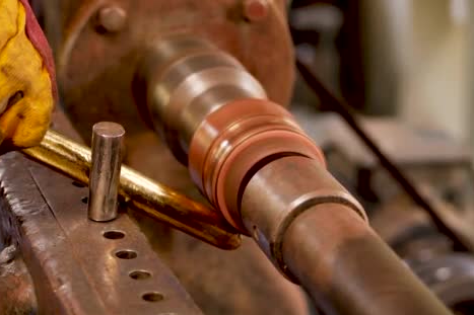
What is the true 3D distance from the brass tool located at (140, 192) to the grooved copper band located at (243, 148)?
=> Roughly 7.7 cm.
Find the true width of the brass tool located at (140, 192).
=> Roughly 2.2 cm.
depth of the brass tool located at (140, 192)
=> Roughly 97.4 cm.
